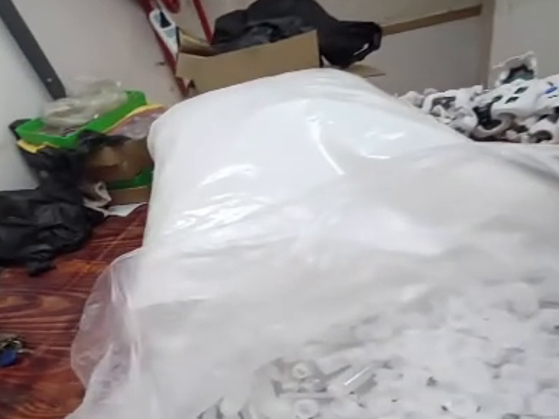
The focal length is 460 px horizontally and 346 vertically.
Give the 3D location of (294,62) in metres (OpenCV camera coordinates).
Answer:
(0.019, -0.295, 0.847)

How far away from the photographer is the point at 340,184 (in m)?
0.454

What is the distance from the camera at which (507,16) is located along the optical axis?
5.712 feet

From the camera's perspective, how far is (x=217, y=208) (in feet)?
1.589

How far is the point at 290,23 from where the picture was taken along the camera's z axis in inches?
36.07

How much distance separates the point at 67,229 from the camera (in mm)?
819

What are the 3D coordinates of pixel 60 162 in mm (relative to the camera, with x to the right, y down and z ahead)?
(-410, -113, 880)

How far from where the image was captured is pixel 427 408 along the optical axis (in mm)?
303

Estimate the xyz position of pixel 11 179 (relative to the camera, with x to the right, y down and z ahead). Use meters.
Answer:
(-0.545, -0.080, 0.934)

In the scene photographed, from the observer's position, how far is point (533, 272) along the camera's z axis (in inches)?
16.19

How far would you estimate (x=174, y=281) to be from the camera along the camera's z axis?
41.4 cm

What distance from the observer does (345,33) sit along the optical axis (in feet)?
3.295
